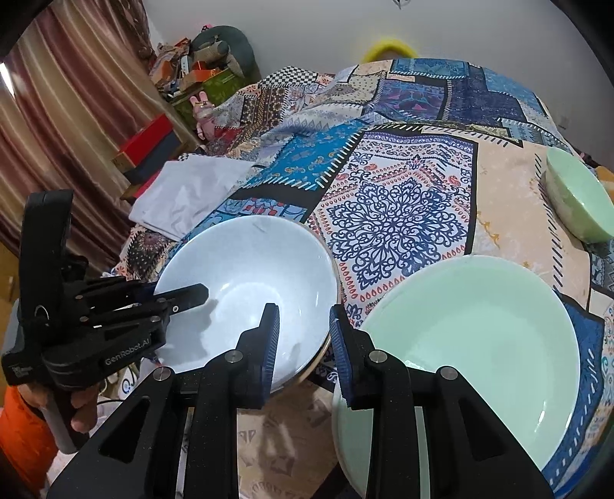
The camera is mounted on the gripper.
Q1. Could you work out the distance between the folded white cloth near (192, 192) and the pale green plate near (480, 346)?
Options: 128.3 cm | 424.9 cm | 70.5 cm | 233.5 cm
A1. 70.5 cm

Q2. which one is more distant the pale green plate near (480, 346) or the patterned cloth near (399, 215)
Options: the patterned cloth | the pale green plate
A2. the patterned cloth

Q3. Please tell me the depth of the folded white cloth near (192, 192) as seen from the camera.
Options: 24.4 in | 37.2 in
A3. 24.4 in

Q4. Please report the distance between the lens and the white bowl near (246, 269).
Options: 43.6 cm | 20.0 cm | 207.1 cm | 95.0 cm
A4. 20.0 cm

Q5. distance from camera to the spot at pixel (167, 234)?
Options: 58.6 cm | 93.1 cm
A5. 58.6 cm

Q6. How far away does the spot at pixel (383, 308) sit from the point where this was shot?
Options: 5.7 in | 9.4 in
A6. 5.7 in

